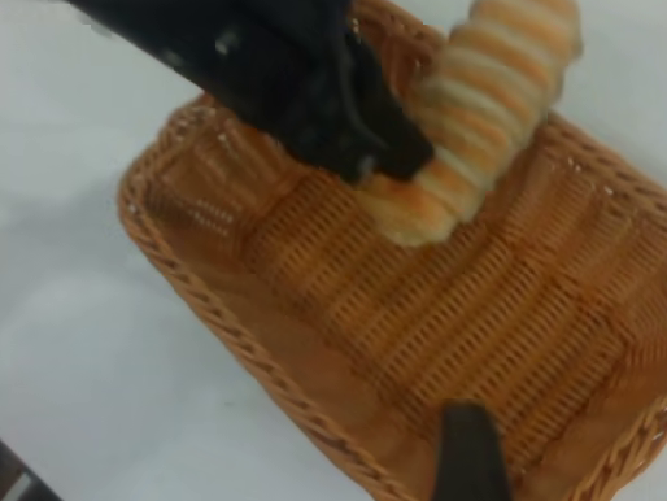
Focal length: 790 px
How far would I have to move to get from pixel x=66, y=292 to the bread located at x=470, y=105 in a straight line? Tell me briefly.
~297 millimetres
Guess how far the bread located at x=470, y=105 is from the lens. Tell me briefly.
Roughly 371 millimetres.
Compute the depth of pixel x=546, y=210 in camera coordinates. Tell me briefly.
That's 441 millimetres.
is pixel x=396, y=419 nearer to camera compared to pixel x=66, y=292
Yes
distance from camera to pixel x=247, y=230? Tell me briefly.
492 millimetres.
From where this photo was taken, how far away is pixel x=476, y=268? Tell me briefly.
Its depth is about 468 millimetres.
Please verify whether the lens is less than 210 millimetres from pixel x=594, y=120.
No
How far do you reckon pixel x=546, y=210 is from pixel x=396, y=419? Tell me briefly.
Best guess: 144 millimetres.
